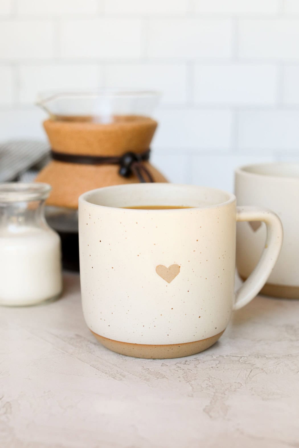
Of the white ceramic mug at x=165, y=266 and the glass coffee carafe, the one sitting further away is the glass coffee carafe.
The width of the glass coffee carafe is fourteen centimetres.
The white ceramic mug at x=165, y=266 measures ten centimetres across.
